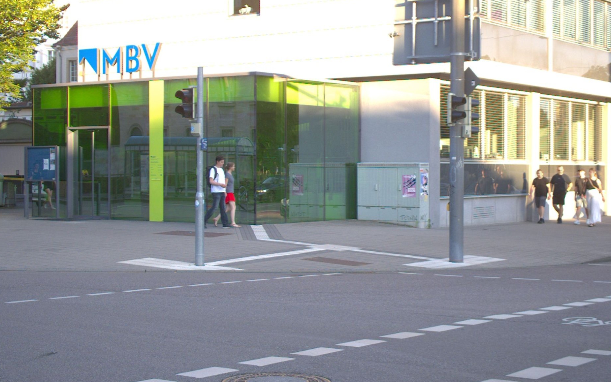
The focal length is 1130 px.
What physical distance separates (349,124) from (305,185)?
2178 mm

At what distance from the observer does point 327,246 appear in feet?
77.4

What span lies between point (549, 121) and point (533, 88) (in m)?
1.45

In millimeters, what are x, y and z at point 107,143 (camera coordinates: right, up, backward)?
(-5590, 1328, -31859)

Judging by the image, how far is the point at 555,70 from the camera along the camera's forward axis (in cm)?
3531

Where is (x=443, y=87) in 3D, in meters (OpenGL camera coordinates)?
(3.76, 2.79, -30.85)

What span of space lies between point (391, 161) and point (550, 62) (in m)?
7.47

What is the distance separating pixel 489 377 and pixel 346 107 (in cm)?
2431

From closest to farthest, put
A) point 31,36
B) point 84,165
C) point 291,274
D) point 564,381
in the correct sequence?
point 564,381 < point 291,274 < point 84,165 < point 31,36

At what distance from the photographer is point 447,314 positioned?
12.7 meters

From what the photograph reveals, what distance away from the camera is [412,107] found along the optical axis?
1233 inches

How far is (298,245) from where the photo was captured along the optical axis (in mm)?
23428

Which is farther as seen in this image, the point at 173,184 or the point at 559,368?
the point at 173,184

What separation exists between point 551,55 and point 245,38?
9615mm

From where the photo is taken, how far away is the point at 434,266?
68.9 feet

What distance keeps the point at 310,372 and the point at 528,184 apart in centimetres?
2785

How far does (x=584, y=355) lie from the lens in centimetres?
964

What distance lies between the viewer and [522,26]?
110 ft

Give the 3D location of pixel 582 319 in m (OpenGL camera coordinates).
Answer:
(3.01, -1.38, -12.31)

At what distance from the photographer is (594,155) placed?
40.3 meters

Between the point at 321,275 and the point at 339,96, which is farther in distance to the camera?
the point at 339,96

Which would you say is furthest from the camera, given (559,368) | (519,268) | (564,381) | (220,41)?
(220,41)

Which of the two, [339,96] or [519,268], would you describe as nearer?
[519,268]
